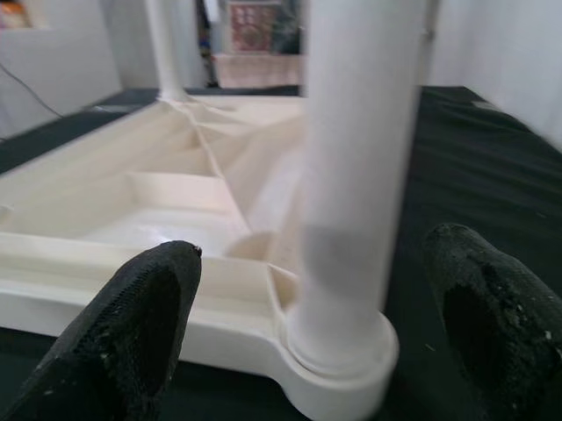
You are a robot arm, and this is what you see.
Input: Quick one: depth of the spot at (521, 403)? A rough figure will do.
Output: approx. 6 centimeters
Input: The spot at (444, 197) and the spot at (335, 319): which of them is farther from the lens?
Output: the spot at (444, 197)
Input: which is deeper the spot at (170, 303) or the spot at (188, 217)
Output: the spot at (188, 217)
